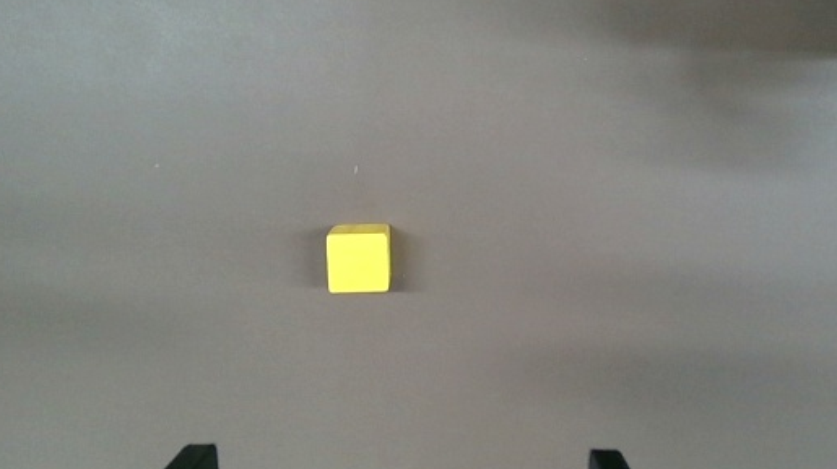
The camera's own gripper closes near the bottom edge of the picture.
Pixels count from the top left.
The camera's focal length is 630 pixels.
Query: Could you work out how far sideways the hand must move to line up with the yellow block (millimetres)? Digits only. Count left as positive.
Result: 61
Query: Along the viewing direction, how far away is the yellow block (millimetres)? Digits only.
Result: 513
